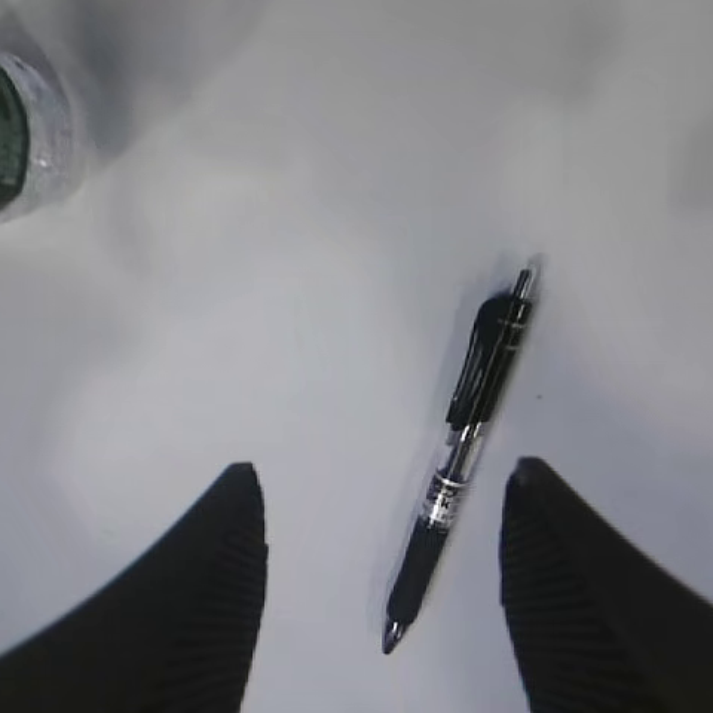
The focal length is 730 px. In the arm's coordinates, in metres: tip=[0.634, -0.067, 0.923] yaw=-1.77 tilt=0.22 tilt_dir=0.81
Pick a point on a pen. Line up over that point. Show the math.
Pen: pixel (502, 320)
Spot straight below the gripper: (443, 288)
Gap right in the image ~ 0.020 m
Gap up in the image ~ -0.007 m
Image right, in the arm's axes = (cos(yaw), sin(yaw)) = (cos(-1.77), sin(-1.77)) = (-0.198, -0.980)
Image up, in the arm's axes = (-sin(yaw), cos(yaw)) = (0.980, -0.198)
Move = gap right * image right + gap up * image up = 0.020 * (-0.198, -0.980) + (-0.007) * (0.980, -0.198) = (-0.011, -0.018) m
Target = tip + move = (0.634, -0.067) + (-0.011, -0.018) = (0.623, -0.085) m
Length of the move = sqrt((-0.011)**2 + (-0.018)**2) = 0.021 m
Already lined up (within 0.02 m)? 0.021 >= 0.02, so no
